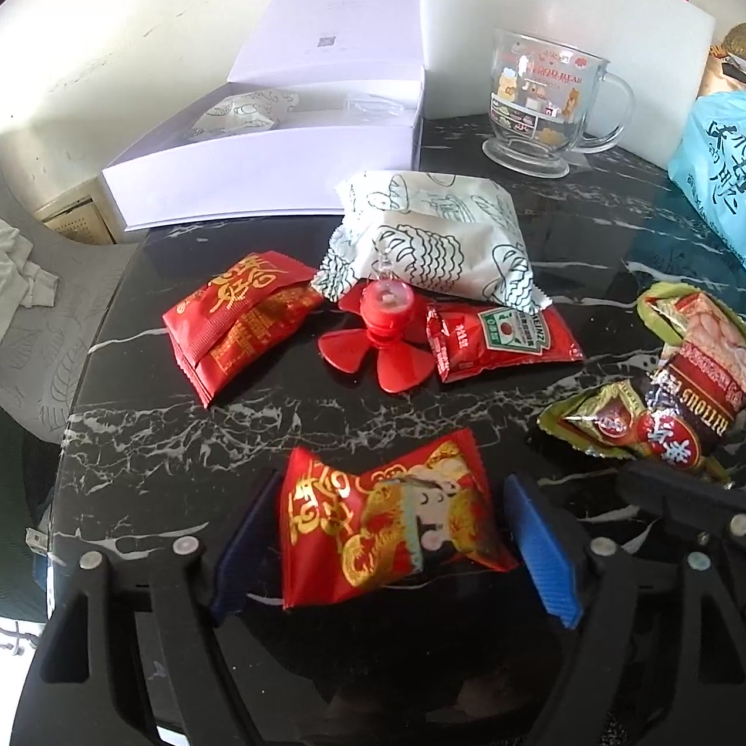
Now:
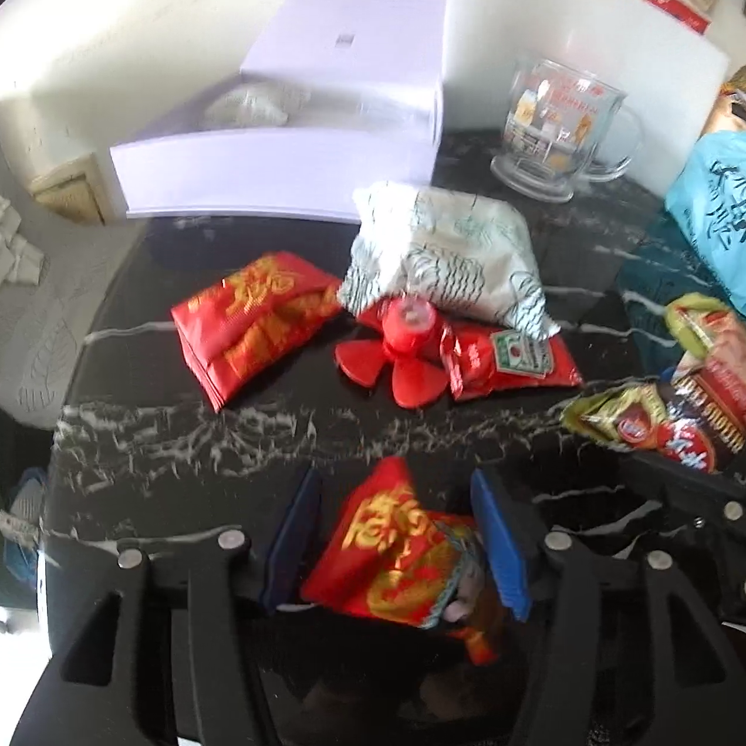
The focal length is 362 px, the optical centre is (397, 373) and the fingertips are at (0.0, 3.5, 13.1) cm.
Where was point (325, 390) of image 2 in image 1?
[312, 381]
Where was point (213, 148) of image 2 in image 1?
[200, 156]
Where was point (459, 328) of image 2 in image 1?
[445, 308]
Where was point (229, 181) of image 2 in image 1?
[216, 187]
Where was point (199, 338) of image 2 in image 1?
[187, 338]
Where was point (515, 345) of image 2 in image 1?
[505, 322]
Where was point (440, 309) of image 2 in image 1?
[423, 290]
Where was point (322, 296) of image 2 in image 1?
[305, 288]
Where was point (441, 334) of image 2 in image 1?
[425, 316]
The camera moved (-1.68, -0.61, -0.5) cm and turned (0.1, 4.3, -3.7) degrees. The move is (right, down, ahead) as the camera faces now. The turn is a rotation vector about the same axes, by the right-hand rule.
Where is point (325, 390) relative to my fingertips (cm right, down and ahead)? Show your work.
Same point in image 1: (312, 381)
Lens distortion: small
With the camera's turn undone = (312, 381) rotated by (-0.1, -4.3, 3.7) degrees = (282, 375)
Shift in x = 282 - 325 = -43 px
Pixels from centre = 282 - 397 = -115 px
Depth = (focal length * move right - pixels from centre * move ahead) / shift = (362 * (-1.68) - (-115) * (-0.5)) / (-43) = (-608.16 - 57.5) / (-43) = -665.66 / (-43) = 15.5 cm
Right of the camera = (x - centre x) * depth / focal length = (325 - 397) * 15.5 / 362 = -3.1 cm
Down from the camera = (y - centre y) * depth / focal length = (390 - 373) * 15.5 / 362 = 0.7 cm
Offset = (right, down, depth) - fingertips = (-3.1, 0.7, 15.5) - (0.0, 3.5, 13.1) = (-3.1, -2.8, 2.4) cm
Between the fingers? no
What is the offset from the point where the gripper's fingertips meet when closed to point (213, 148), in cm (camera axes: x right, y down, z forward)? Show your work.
Same point in image 1: (200, 156)
Lens distortion: too large to triangulate
Depth by eye: about 16.2 cm
Right of the camera: about -10.8 cm
Down from the camera: about -13.2 cm
Offset = (right, down, depth) - fingertips = (-10.8, -13.2, 16.2) - (0.0, 3.5, 13.1) = (-10.8, -16.7, 3.1) cm
Between the fingers? no
